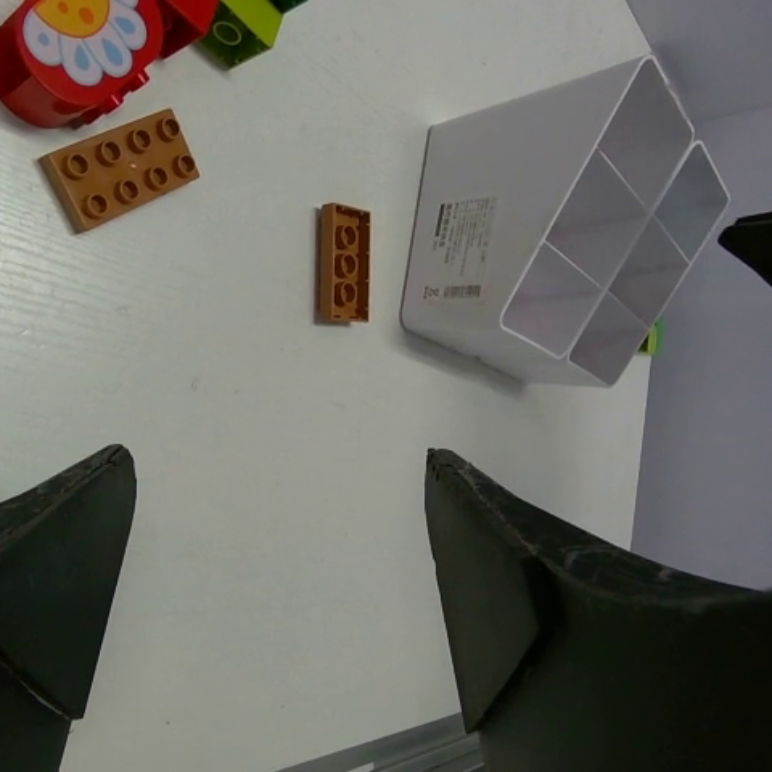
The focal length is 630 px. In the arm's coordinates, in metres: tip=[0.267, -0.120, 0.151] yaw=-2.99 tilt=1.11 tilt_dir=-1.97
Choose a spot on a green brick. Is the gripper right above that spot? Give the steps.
Green brick: pixel (245, 24)
Spot straight below the gripper: (28, 431)
Offset right in the picture ~ 0.077 m
Offset up in the picture ~ 0.174 m
Picture right, in the arm's axes = (cos(yaw), sin(yaw)) = (cos(-2.99), sin(-2.99)) = (-0.989, -0.151)
Picture up, in the arm's axes = (-sin(yaw), cos(yaw)) = (0.151, -0.989)
Move = offset right * picture right + offset up * picture up = 0.077 * (-0.989, -0.151) + 0.174 * (0.151, -0.989) = (-0.050, -0.184) m
Target = tip + move = (0.267, -0.120) + (-0.050, -0.184) = (0.217, -0.304) m
Length of the move = sqrt((-0.050)**2 + (-0.184)**2) = 0.191 m
Lined up (within 0.02 m)? 0.191 >= 0.02, so no
